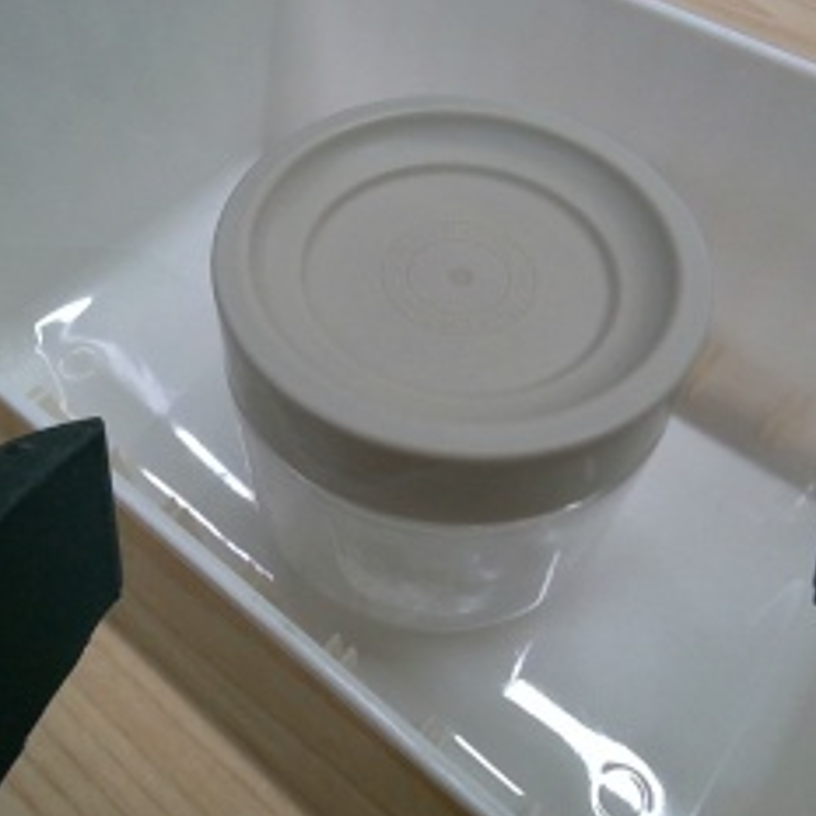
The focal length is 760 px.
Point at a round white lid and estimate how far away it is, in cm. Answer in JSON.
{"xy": [464, 264], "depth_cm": 12.6}
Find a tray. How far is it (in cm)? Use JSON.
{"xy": [71, 110], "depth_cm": 19.5}
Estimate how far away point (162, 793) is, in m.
0.157
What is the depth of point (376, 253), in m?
0.126
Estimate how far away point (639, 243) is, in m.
0.125
